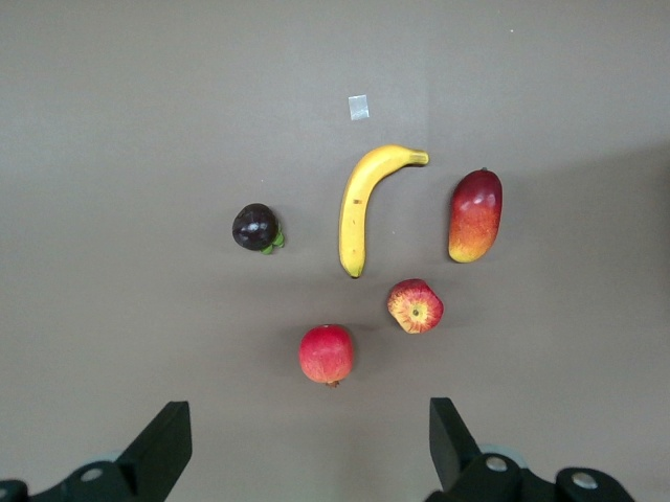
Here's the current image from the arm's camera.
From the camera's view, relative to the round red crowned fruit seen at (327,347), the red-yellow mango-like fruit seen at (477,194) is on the right.
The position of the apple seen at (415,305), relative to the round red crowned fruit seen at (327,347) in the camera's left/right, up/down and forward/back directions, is 0.11 metres right, 0.06 metres up and 0.02 metres back.
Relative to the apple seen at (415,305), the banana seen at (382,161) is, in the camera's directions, 0.04 metres left, 0.18 metres up and 0.00 metres back.
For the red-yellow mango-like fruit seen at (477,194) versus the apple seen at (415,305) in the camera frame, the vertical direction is up.
